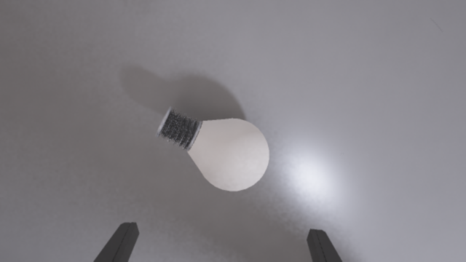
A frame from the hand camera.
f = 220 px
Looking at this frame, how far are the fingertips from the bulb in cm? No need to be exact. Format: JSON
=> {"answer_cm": 6}
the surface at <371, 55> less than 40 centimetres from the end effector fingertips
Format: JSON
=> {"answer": true}
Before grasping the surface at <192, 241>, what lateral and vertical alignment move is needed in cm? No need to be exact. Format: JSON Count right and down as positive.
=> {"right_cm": -4, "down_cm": 14}
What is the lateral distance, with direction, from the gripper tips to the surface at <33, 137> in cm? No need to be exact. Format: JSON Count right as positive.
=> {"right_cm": -16}
